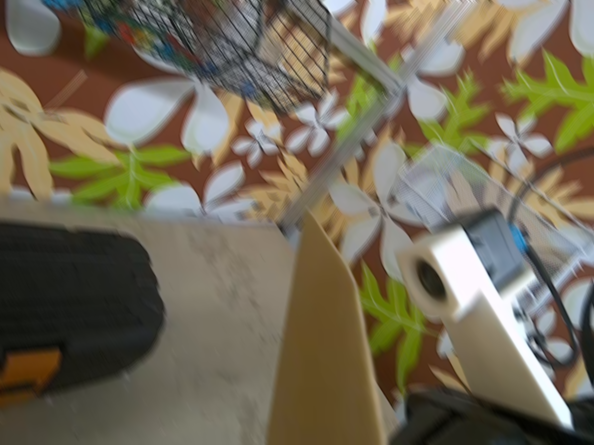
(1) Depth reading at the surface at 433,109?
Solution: 72.6 centimetres
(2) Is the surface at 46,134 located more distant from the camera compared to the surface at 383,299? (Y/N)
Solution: N
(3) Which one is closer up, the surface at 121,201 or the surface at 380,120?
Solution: the surface at 121,201
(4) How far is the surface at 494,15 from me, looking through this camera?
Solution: 65.9 centimetres
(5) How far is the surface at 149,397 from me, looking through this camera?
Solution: 44.9 centimetres
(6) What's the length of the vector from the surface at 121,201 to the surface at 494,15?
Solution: 69.0 centimetres
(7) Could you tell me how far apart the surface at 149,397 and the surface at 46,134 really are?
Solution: 30.1 centimetres
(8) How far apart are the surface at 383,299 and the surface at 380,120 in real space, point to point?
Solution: 33.1 centimetres
